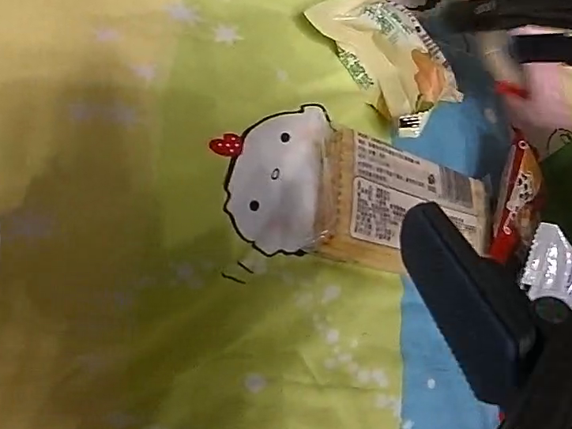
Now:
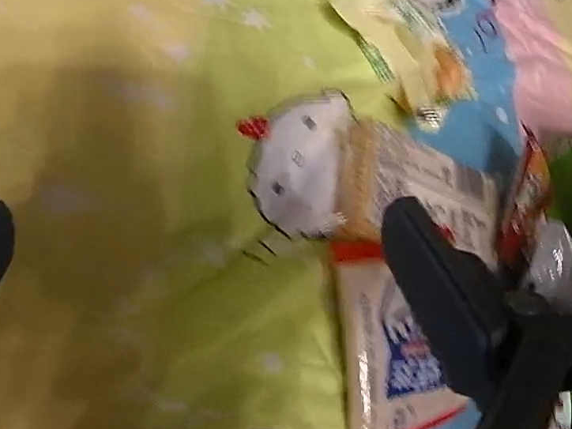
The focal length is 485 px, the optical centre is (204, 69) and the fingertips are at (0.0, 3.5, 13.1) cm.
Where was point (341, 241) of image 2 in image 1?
[323, 256]
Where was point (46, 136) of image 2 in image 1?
[14, 164]
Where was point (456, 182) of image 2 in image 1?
[441, 189]
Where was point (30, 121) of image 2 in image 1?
out of view
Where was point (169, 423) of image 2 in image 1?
out of view
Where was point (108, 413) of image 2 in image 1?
out of view
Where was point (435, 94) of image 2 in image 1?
[416, 99]
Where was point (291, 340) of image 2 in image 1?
[274, 360]
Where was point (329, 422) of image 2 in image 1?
out of view
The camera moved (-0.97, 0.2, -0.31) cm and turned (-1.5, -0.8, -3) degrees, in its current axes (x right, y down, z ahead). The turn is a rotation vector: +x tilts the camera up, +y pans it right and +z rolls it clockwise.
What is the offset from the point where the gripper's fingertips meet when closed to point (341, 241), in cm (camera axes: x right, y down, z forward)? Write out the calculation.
In image 1: (323, 256)
Lens distortion: too large to triangulate
Depth ≈ 17.9 cm
Right of the camera ≈ 5.5 cm
Down from the camera ≈ 6.8 cm
Offset = (right, down, depth) − fingertips = (5.5, 6.8, 17.9) − (0.0, 3.5, 13.1) = (5.5, 3.3, 4.8) cm
Would the fingertips close on that exact spot? no
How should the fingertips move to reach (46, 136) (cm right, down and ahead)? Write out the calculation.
In image 1: (14, 164)
Lens distortion: too large to triangulate
Depth ≈ 16.1 cm
Right of the camera ≈ -5.5 cm
Down from the camera ≈ 2.3 cm
Offset = (right, down, depth) − fingertips = (-5.5, 2.3, 16.1) − (0.0, 3.5, 13.1) = (-5.5, -1.2, 3.0) cm
Would the fingertips close on that exact spot? no
